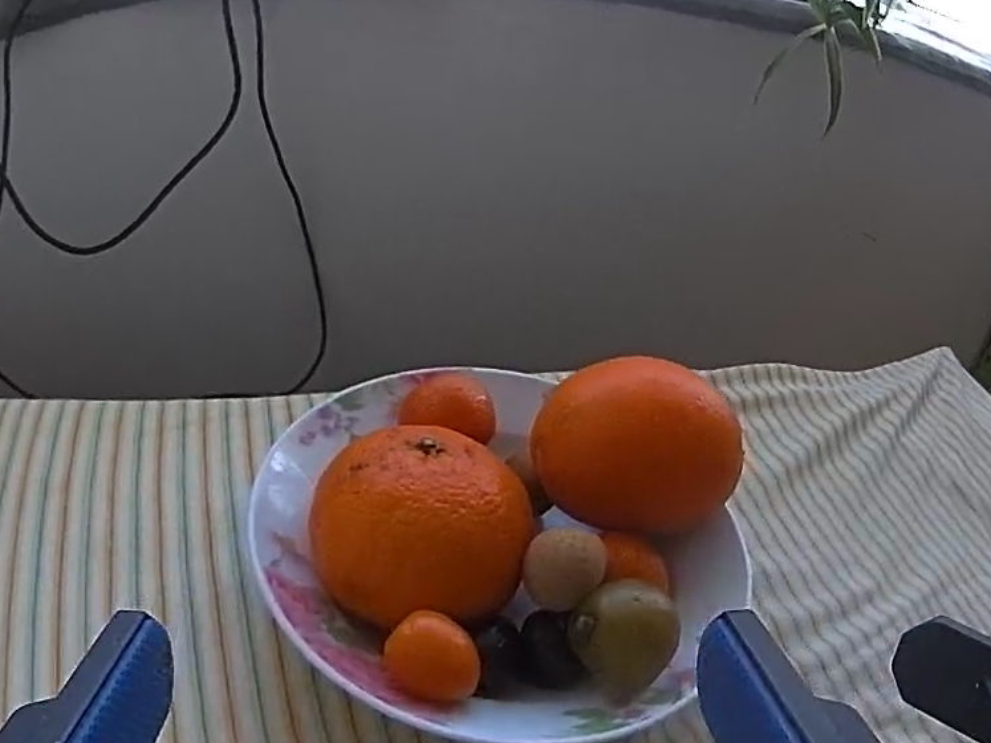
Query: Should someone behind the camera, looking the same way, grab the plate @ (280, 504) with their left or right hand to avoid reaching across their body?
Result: Left.
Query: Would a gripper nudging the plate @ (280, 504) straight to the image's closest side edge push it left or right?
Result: Left.
